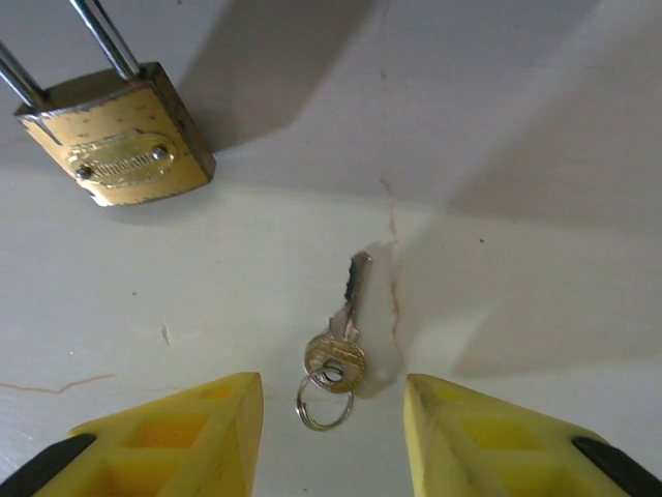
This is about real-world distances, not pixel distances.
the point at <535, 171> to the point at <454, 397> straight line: 0.052 m
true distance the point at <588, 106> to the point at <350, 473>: 0.103 m
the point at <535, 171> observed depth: 0.090 m
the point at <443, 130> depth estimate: 0.091 m
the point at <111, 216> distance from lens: 0.103 m
